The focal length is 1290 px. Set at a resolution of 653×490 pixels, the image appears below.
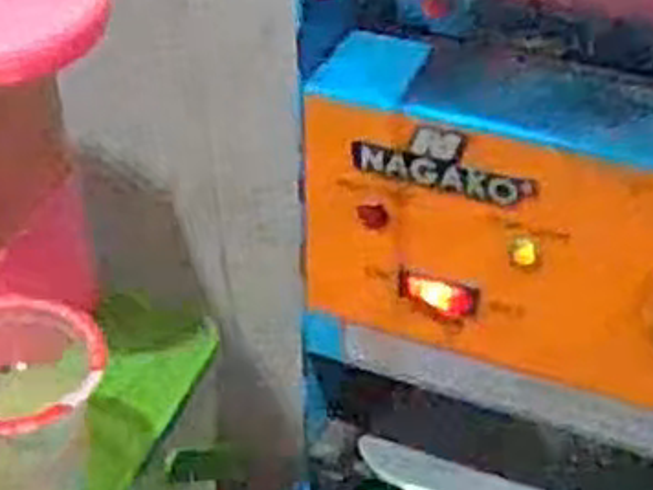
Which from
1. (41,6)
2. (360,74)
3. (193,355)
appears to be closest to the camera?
(360,74)

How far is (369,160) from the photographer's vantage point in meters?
0.460

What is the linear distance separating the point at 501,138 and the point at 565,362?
93 millimetres

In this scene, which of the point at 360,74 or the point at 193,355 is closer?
the point at 360,74

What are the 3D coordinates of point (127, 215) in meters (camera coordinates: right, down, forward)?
(-0.155, -0.023, 0.995)

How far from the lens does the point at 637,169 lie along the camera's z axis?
16.70 inches

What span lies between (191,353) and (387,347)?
28.9 centimetres

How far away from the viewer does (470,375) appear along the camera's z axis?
502 mm

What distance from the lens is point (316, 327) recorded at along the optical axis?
0.518 metres

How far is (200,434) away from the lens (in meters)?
0.825

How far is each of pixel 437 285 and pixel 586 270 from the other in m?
0.056

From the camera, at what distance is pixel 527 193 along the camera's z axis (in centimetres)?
44.2

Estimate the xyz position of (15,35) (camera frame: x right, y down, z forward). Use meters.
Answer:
(-0.139, -0.094, 0.567)

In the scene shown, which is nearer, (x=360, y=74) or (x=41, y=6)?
(x=360, y=74)

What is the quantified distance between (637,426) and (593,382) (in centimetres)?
2.5

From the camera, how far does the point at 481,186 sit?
44.6 cm

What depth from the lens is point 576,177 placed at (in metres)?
0.433

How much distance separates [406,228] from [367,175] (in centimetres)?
2.5

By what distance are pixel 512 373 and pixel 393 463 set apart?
3.78 inches

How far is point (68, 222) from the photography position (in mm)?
770

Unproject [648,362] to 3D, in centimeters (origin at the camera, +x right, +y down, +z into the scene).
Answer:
(11.1, 4.1, 45.8)

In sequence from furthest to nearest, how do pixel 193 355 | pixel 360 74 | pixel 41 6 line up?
pixel 193 355 → pixel 41 6 → pixel 360 74
